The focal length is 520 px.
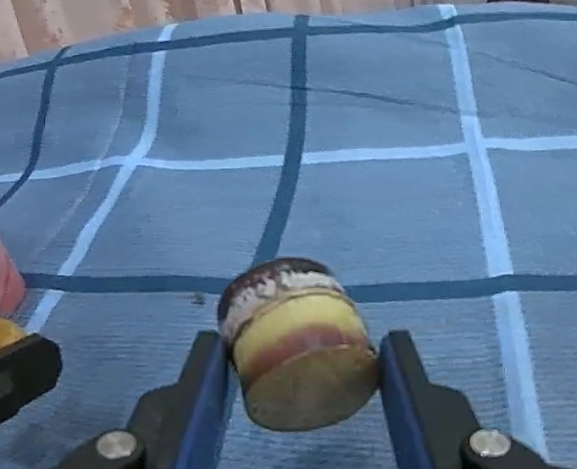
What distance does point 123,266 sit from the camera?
0.820ft

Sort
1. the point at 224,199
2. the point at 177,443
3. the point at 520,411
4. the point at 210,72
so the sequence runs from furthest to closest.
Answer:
the point at 210,72, the point at 224,199, the point at 520,411, the point at 177,443

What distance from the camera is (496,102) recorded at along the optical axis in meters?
0.291

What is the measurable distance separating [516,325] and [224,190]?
0.175m

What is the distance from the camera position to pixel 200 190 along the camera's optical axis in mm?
294

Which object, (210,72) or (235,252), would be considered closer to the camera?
(235,252)

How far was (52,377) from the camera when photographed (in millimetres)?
142

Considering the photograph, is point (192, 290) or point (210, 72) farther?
point (210, 72)

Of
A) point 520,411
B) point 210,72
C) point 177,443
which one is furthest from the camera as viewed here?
point 210,72

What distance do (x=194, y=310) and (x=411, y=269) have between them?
0.309 feet

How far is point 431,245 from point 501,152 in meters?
0.085

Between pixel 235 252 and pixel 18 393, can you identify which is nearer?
pixel 18 393

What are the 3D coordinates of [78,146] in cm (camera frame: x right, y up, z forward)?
(-15.4, 6.3, 35.5)

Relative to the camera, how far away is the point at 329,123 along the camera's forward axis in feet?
1.033

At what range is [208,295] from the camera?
8.86 inches

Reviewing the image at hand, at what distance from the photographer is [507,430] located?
14.7 centimetres

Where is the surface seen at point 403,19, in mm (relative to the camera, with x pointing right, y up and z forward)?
(79, 148, 329)

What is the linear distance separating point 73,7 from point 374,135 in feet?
3.672

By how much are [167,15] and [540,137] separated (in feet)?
4.173

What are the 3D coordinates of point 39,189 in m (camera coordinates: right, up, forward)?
(-0.174, 0.031, 0.333)

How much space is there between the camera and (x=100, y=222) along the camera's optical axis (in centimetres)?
28.3

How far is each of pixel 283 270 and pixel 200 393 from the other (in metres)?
0.040

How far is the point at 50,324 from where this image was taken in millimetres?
225
